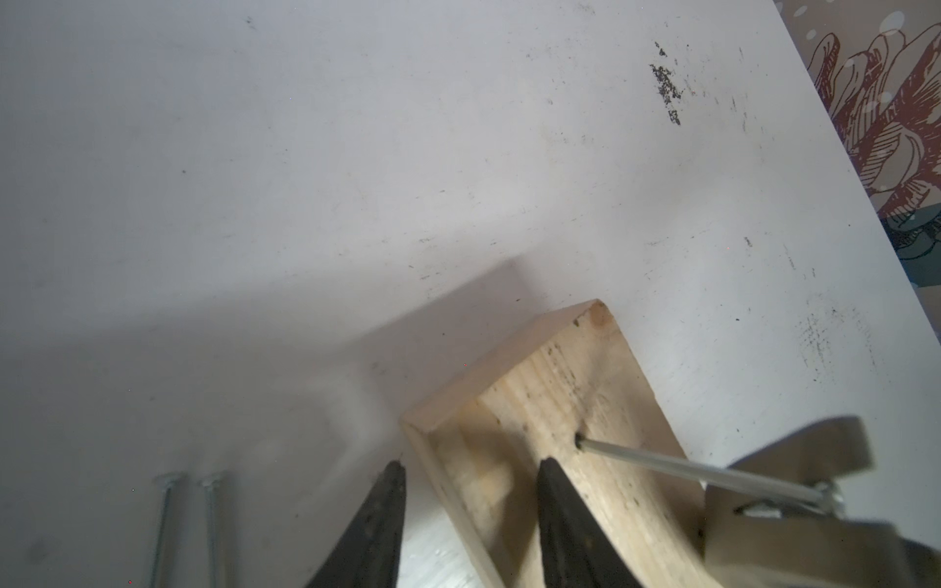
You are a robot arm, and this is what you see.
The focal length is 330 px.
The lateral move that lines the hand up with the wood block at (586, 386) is 4.0 centimetres right.
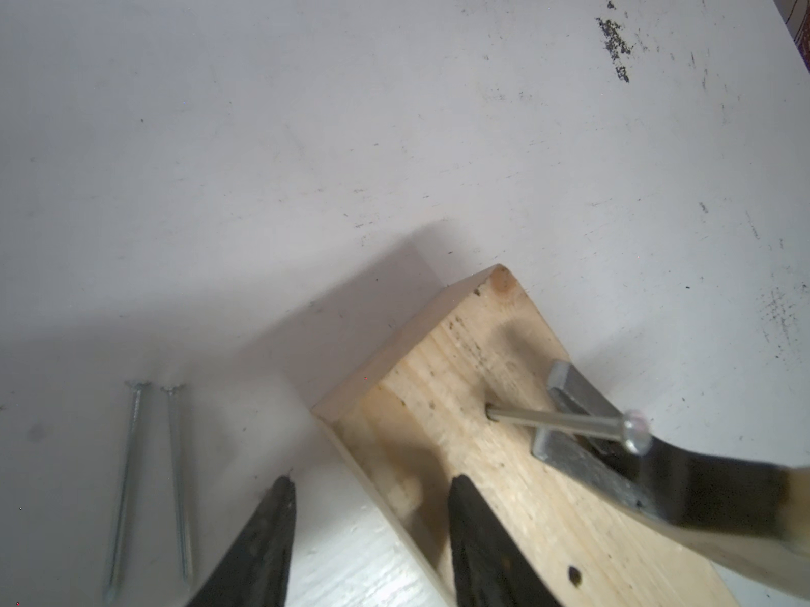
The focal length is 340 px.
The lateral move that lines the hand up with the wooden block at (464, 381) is 3.0 centimetres right.
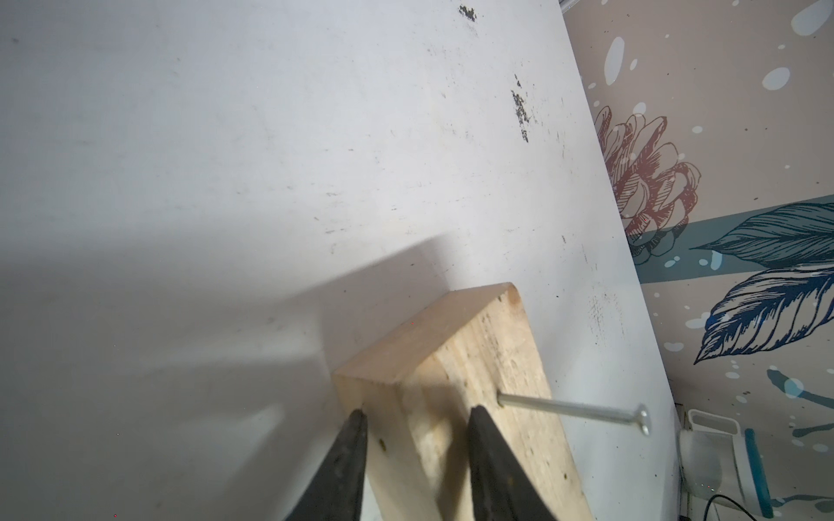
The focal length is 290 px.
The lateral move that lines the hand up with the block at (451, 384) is 1.1 centimetres right.
